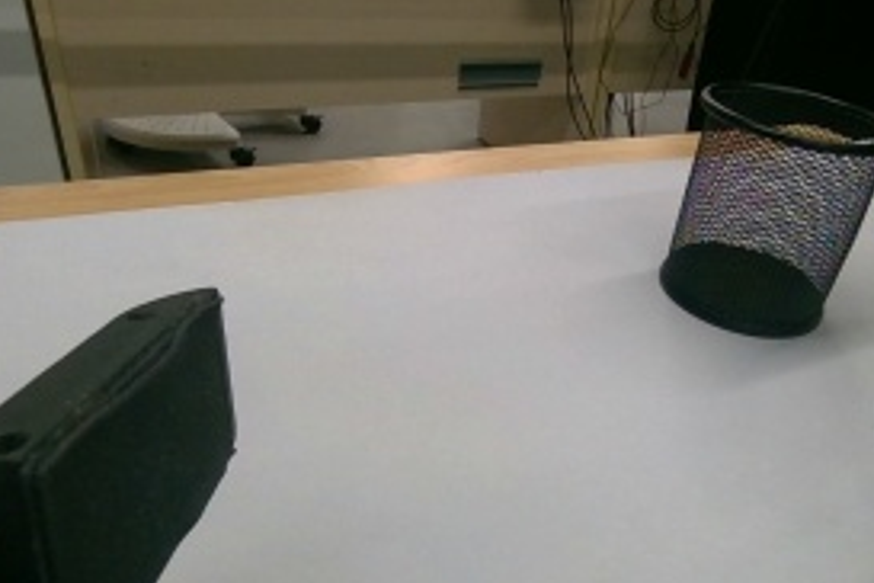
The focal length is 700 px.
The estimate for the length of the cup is 11.9 centimeters.
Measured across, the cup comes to 7.6 centimeters.
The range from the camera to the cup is 28.4 centimeters.
